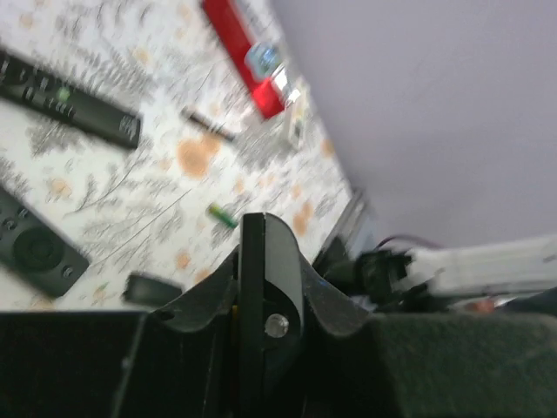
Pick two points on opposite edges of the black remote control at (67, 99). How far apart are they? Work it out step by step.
Real span ~ 3.0 cm
Opposite edges: (58, 119), (74, 86)
Span in pixels = sqrt((74 - 58)**2 + (119 - 86)**2) = 37 px
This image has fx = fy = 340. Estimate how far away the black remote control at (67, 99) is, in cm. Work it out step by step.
Distance = focal length * real span / span in pixels = 340 * 3.0 / 37 = 27.6 cm
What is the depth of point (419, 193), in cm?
74.6
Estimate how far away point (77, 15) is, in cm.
30.9
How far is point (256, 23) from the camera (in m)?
0.47
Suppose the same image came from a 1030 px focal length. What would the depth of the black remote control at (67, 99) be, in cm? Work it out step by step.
Distance = focal length * real span / span in pixels = 1030 * 3.0 / 37 = 83.5 cm
